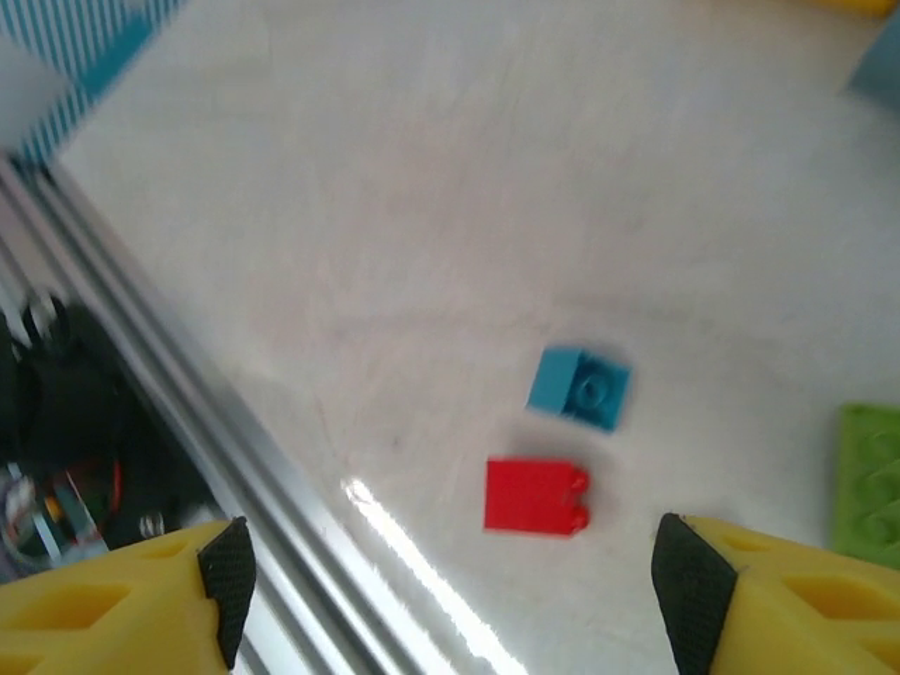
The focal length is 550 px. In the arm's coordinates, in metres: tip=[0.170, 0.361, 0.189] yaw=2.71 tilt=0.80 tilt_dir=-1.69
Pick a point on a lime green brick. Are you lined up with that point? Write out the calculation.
Lime green brick: at (869, 478)
Going straight down, the gripper lands at: (557, 521)
Offset right in the picture ≈ 0.121 m
Offset up in the picture ≈ 0.016 m
Picture right, in the arm's axes = (cos(yaw), sin(yaw)) = (cos(2.71), sin(2.71)) = (-0.908, 0.418)
Picture up, in the arm's axes = (-sin(yaw), cos(yaw)) = (-0.418, -0.908)
Move = offset right · picture right + offset up · picture up = 0.121 · (-0.908, 0.418) + 0.016 · (-0.418, -0.908) = (-0.117, 0.036) m
Goal = tip + move = (0.170, 0.361) + (-0.117, 0.036) = (0.053, 0.397) m
Length of the move = √((-0.117)² + 0.036²) = 0.122 m
Lined up (within 0.02 m)? 0.122 ≥ 0.02, so no
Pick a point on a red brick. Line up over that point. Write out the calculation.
Red brick: at (536, 497)
Going straight down, the gripper lands at: (557, 521)
Offset right in the picture ≈ -0.008 m
Offset up in the picture ≈ 0.011 m
Picture right, in the arm's axes = (cos(yaw), sin(yaw)) = (cos(2.71), sin(2.71)) = (-0.908, 0.418)
Picture up, in the arm's axes = (-sin(yaw), cos(yaw)) = (-0.418, -0.908)
Move = offset right · picture right + offset up · picture up = -0.008 · (-0.908, 0.418) + 0.011 · (-0.418, -0.908) = (0.003, -0.013) m
Goal = tip + move = (0.170, 0.361) + (0.003, -0.013) = (0.173, 0.348) m
Length of the move = √(0.003² + (-0.013)²) = 0.013 m
Lined up to begin with (within 0.02 m)? 0.013 < 0.02, so yes
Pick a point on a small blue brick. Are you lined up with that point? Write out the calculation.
Small blue brick: at (580, 384)
Going straight down, the gripper lands at: (557, 521)
Offset right in the picture ≈ 0.013 m
Offset up in the picture ≈ 0.060 m
Picture right, in the arm's axes = (cos(yaw), sin(yaw)) = (cos(2.71), sin(2.71)) = (-0.908, 0.418)
Picture up, in the arm's axes = (-sin(yaw), cos(yaw)) = (-0.418, -0.908)
Move = offset right · picture right + offset up · picture up = 0.013 · (-0.908, 0.418) + 0.060 · (-0.418, -0.908) = (-0.037, -0.049) m
Goal = tip + move = (0.170, 0.361) + (-0.037, -0.049) = (0.133, 0.312) m
Length of the move = √((-0.037)² + (-0.049)²) = 0.061 m
Lined up (within 0.02 m)? 0.061 ≥ 0.02, so no
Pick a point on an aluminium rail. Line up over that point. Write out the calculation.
Aluminium rail: at (211, 422)
Going straight down, the gripper lands at: (557, 521)
Offset right in the picture ≈ -0.213 m
Offset up in the picture ≈ 0.057 m
Picture right, in the arm's axes = (cos(yaw), sin(yaw)) = (cos(2.71), sin(2.71)) = (-0.908, 0.418)
Picture up, in the arm's axes = (-sin(yaw), cos(yaw)) = (-0.418, -0.908)
Move = offset right · picture right + offset up · picture up = -0.213 · (-0.908, 0.418) + 0.057 · (-0.418, -0.908) = (0.170, -0.141) m
Goal = tip + move = (0.170, 0.361) + (0.170, -0.141) = (0.340, 0.220) m
Length of the move = √(0.170² + (-0.141)²) = 0.221 m
Lined up to begin with (within 0.02 m)? 0.221 ≥ 0.02, so no
